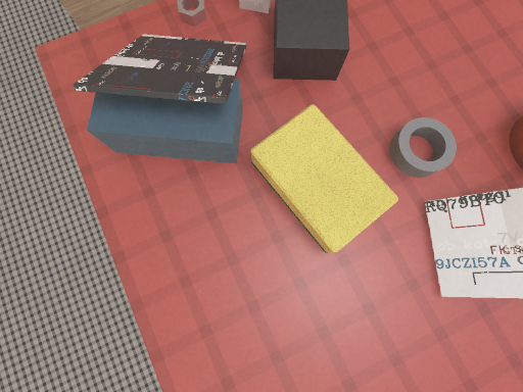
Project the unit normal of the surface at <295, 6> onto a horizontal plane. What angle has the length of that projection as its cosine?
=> 90°.
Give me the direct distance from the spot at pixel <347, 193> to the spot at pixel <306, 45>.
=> 0.128 m.
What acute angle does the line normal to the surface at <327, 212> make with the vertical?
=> 0°.
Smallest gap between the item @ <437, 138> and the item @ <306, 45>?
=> 0.077 m.
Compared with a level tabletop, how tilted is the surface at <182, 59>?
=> 36°.
